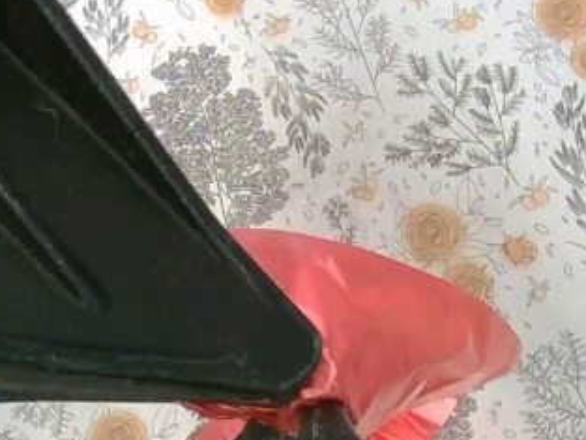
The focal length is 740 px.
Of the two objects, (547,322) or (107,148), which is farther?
(547,322)

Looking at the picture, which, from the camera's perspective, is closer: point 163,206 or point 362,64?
point 163,206

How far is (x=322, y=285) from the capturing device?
15.1cm

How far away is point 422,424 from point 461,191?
15.1 cm

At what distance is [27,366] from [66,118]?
0.040 m

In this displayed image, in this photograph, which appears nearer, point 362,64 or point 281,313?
point 281,313

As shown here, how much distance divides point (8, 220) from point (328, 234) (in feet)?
1.242

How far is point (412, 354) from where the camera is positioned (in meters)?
0.157

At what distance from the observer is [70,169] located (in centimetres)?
11.5

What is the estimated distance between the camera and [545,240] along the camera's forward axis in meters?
0.453

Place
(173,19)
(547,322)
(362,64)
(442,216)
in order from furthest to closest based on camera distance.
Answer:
(173,19), (362,64), (442,216), (547,322)

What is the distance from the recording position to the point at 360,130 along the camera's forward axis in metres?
0.504

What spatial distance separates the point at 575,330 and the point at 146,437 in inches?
10.60

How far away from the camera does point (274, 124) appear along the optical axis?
517 mm

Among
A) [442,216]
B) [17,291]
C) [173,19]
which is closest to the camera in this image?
[17,291]

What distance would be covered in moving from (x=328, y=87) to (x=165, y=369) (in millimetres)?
431

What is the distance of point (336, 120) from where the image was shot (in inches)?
20.06

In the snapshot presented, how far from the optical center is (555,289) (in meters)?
0.441

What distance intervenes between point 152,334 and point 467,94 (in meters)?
0.428

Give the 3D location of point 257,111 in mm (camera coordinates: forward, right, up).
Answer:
(523, -25, 74)

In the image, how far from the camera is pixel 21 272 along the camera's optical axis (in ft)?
0.344

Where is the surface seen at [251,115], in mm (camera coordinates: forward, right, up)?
(522, -28, 72)

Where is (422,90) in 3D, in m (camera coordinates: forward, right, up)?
(0.507, 0.088, 0.086)
